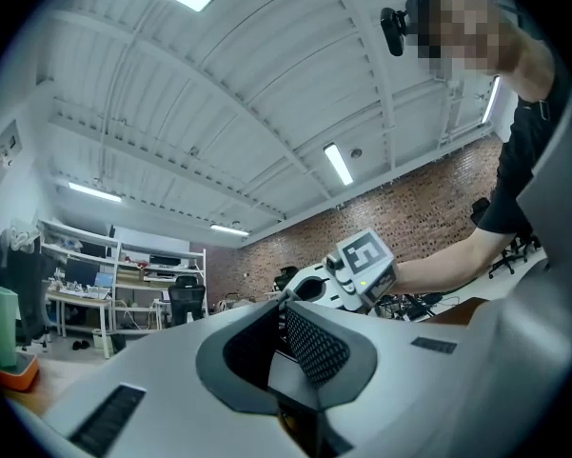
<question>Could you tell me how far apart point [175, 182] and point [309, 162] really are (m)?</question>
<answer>2.91 meters</answer>
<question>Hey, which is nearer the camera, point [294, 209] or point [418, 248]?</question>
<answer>point [418, 248]</answer>
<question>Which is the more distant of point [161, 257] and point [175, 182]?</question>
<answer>point [161, 257]</answer>
